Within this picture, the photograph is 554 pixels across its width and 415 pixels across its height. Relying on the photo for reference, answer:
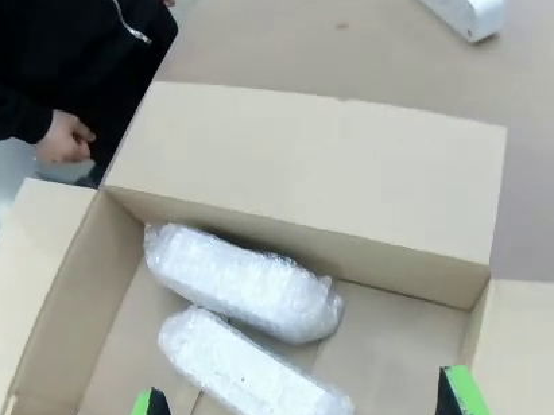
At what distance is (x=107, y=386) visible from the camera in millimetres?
454

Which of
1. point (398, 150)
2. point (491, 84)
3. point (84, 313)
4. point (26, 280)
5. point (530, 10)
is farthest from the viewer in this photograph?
point (530, 10)

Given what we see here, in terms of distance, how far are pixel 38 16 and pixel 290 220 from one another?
0.51m

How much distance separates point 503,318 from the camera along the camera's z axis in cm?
30.9

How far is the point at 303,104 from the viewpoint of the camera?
0.42 m

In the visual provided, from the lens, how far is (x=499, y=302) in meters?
0.32

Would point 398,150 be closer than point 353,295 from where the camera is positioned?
Yes

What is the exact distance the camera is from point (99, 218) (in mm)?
448

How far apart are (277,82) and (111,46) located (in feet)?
1.00

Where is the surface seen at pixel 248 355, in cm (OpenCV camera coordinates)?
(-2.2, 11.4, 36.4)

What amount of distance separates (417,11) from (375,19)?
58mm

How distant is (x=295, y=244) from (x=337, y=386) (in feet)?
0.43

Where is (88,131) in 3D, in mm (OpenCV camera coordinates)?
(-329, -138, 806)

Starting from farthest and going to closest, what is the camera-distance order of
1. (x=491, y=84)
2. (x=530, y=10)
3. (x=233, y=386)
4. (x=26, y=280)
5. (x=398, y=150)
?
(x=530, y=10), (x=491, y=84), (x=26, y=280), (x=398, y=150), (x=233, y=386)

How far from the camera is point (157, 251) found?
424mm

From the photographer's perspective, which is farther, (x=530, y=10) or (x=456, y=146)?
(x=530, y=10)

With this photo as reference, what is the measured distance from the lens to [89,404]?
44.8 cm

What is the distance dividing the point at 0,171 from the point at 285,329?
81.88 inches

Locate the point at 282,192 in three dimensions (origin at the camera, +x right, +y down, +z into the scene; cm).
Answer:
(0.4, -1.3, 39.0)

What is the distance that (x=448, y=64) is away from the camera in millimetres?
548

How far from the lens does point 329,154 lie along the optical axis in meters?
0.39

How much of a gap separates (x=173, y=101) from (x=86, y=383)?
301mm
